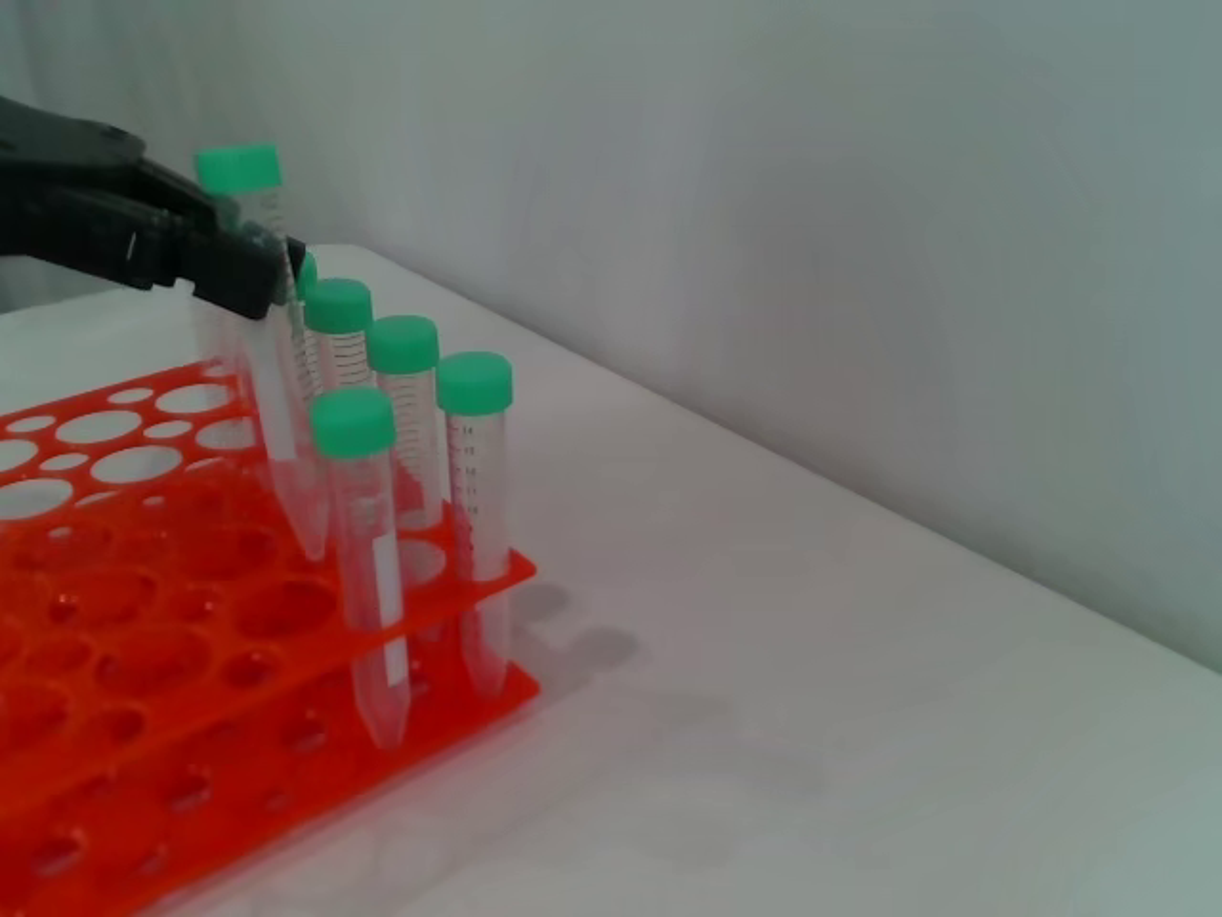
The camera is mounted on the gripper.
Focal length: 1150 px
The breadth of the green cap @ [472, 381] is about 2 centimeters.
